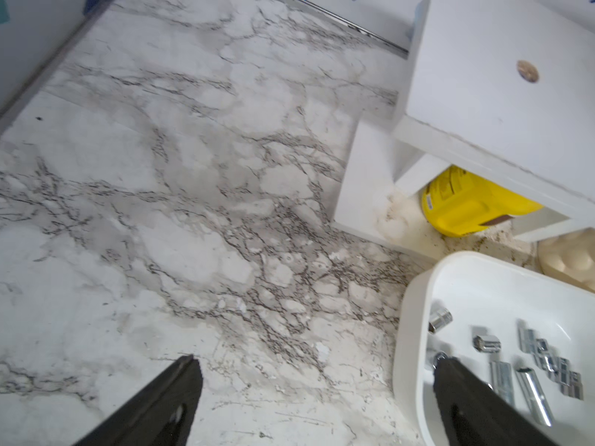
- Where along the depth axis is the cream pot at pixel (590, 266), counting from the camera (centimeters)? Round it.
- 23 cm
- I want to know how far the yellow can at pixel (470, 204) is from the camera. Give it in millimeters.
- 214 mm
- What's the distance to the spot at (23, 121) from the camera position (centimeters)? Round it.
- 27 cm
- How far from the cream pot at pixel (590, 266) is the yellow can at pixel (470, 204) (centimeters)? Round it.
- 15 cm
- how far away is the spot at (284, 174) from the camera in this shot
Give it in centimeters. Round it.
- 29 cm
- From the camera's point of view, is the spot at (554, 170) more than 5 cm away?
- yes
